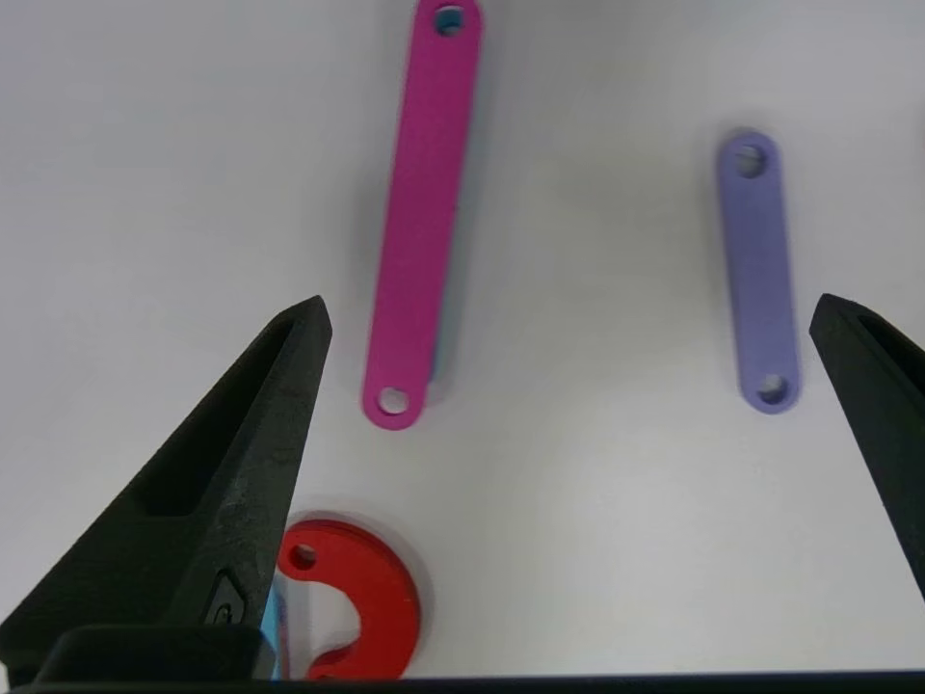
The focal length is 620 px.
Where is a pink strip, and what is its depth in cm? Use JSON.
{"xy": [442, 61], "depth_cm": 17.6}
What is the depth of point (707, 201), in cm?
19.6
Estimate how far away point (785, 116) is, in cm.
19.1
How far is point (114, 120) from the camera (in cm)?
19.8
